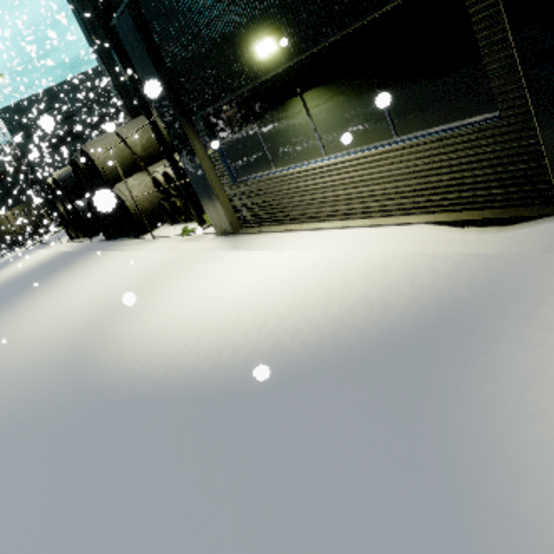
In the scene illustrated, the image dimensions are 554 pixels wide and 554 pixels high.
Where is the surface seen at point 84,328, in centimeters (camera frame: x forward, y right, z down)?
(930, -352, 95)

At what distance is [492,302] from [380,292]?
48.1 inches

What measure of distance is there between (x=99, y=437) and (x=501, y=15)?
554cm

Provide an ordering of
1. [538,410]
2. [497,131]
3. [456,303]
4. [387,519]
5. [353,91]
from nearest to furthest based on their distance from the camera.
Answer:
[387,519] < [538,410] < [456,303] < [497,131] < [353,91]

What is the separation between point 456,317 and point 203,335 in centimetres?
306

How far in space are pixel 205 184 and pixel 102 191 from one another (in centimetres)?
932

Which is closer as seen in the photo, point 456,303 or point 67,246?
point 456,303

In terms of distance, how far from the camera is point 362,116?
302 inches

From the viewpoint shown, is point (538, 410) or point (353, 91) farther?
point (353, 91)

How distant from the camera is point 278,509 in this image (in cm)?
322

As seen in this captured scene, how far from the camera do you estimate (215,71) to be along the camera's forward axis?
9.55m

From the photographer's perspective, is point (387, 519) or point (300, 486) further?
point (300, 486)

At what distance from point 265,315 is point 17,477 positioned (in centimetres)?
316

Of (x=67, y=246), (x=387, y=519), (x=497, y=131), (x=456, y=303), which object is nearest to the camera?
(x=387, y=519)

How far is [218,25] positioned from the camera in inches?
347

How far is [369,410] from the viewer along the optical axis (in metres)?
3.78

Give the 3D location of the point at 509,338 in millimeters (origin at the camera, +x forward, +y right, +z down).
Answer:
(3941, 1547, 433)

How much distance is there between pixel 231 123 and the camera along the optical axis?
1026 cm

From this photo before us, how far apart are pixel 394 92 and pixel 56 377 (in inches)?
235

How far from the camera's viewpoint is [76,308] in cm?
1126

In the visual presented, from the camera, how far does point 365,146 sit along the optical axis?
7860 mm

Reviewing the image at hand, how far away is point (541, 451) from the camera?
9.64 feet

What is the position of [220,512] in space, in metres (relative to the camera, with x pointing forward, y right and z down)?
(3.37, -0.38, 1.52)
